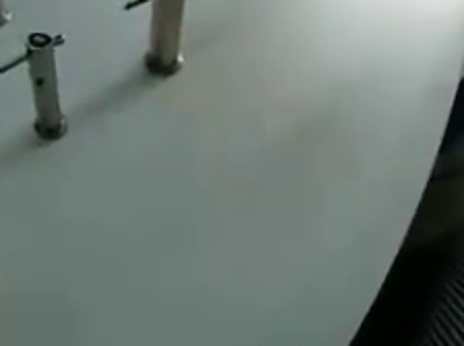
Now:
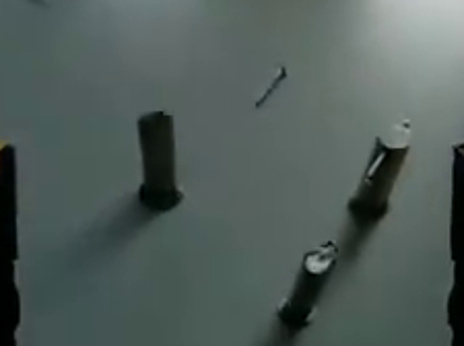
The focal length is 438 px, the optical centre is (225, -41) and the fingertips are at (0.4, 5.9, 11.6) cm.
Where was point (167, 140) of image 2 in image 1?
out of view
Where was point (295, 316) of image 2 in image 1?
[48, 126]
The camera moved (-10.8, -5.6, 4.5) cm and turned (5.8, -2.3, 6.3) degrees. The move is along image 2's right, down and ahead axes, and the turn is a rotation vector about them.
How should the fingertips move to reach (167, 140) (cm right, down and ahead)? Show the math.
Match in image 1: out of view, so can't triangulate
Depth by eye: about 21.6 cm
Right of the camera: about -3.1 cm
Down from the camera: about 9.5 cm
From the fingertips = (right, down, depth) - fingertips = (-3.1, 9.5, 21.6) - (0.4, 5.9, 11.6) = (-3.5, 3.6, 10.0) cm
Between the fingers? no
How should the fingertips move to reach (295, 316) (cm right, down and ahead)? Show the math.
Match in image 1: (48, 126)
Lens distortion: too large to triangulate
Depth by eye: about 15.6 cm
Right of the camera: about 3.4 cm
Down from the camera: about 17.1 cm
From the fingertips = (right, down, depth) - fingertips = (3.4, 17.1, 15.6) - (0.4, 5.9, 11.6) = (3.0, 11.2, 4.0) cm
Between the fingers? no
